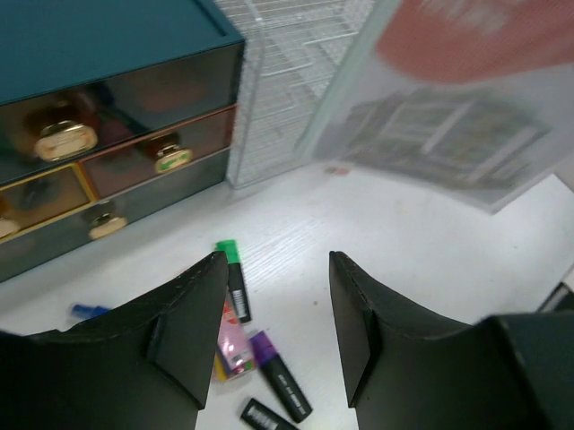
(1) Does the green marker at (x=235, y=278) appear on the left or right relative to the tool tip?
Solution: left
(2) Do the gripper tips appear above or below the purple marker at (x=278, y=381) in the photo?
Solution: above
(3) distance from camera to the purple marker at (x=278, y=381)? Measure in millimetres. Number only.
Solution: 387
